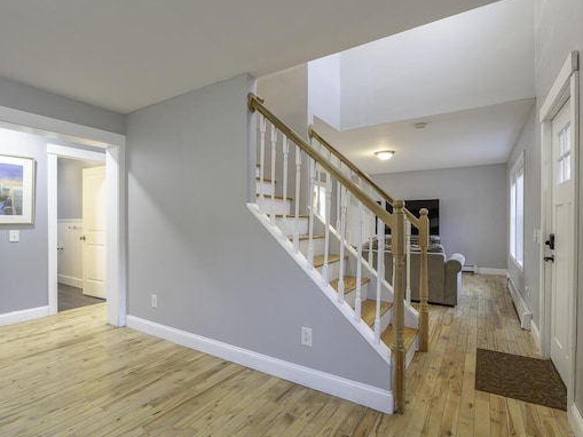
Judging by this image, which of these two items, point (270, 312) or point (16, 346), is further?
point (16, 346)

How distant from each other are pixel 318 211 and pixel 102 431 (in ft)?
8.55

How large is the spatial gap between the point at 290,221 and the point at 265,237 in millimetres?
410

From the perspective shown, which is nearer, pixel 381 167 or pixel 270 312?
pixel 270 312

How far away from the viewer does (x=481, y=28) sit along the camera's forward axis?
10.4 feet

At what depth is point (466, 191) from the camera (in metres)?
6.95

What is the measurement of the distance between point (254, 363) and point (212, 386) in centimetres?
35

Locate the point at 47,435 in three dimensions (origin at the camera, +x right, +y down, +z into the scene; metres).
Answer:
(-1.27, 1.13, 1.64)

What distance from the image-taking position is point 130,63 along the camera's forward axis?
7.36 feet

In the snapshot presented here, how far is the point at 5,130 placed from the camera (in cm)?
336

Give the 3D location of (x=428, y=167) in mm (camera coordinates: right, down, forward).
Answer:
(3075, -1135, 6985)

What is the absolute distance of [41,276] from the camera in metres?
3.63

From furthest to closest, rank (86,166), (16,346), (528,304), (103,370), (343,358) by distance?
(86,166) > (528,304) > (16,346) > (103,370) > (343,358)

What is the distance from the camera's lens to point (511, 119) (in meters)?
3.54

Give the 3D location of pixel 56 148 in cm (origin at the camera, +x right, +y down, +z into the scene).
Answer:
(-276, -83, 373)

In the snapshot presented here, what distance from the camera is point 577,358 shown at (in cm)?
166

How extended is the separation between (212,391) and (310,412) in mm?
668

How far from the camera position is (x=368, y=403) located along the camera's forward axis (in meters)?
1.85

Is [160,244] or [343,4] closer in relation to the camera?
[343,4]

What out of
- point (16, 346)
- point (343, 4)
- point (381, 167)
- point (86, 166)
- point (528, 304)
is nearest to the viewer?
point (343, 4)

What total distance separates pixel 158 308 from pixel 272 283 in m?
1.39

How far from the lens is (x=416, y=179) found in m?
7.46

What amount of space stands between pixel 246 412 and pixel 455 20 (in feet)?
13.2
